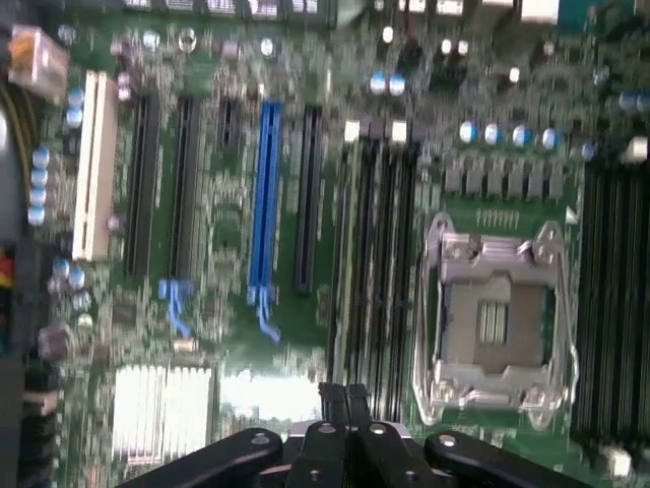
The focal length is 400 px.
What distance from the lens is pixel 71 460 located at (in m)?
0.194

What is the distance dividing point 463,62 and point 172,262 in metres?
0.175

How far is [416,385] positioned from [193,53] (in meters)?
0.199

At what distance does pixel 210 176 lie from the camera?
0.198 m

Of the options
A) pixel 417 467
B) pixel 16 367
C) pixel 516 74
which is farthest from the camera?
pixel 516 74

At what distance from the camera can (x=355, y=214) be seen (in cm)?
19.7

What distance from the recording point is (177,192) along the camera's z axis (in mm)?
192

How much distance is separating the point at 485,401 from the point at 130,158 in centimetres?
21.2

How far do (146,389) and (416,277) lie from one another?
14.1 centimetres

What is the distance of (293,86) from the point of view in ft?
0.654

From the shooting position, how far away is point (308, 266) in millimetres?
196

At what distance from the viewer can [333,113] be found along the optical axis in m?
0.199

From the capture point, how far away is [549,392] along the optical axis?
0.196 m

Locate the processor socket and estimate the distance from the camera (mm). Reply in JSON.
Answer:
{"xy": [495, 314], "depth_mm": 197}

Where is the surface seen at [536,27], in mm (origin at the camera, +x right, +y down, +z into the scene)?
(96, -100, 179)

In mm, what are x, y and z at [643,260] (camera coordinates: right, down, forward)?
(161, 6, 200)

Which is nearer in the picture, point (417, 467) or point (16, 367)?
point (417, 467)
